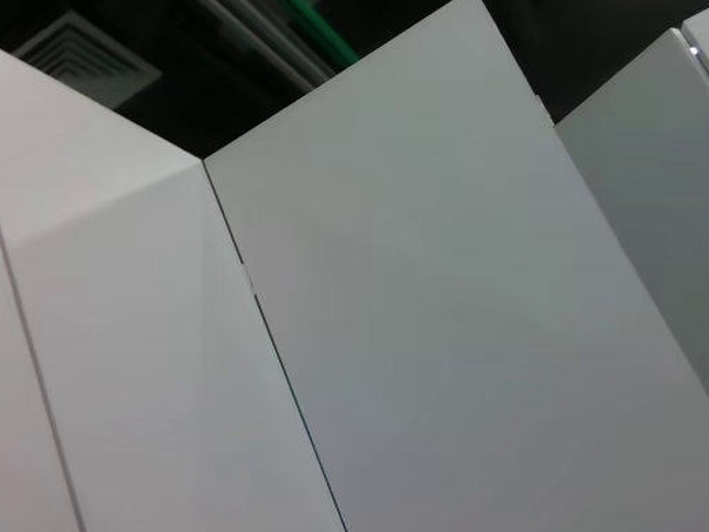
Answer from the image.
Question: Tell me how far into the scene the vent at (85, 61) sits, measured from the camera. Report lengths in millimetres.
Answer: 2968 millimetres.

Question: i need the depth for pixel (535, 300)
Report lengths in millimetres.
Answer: I'd estimate 885 millimetres.

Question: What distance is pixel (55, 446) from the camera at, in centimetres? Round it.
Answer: Estimated at 57 centimetres.

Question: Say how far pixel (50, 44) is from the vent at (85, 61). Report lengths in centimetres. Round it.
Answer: Just about 16 centimetres.

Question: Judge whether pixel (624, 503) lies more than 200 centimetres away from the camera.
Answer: no

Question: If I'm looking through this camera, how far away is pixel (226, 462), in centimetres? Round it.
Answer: I'd say 75 centimetres.

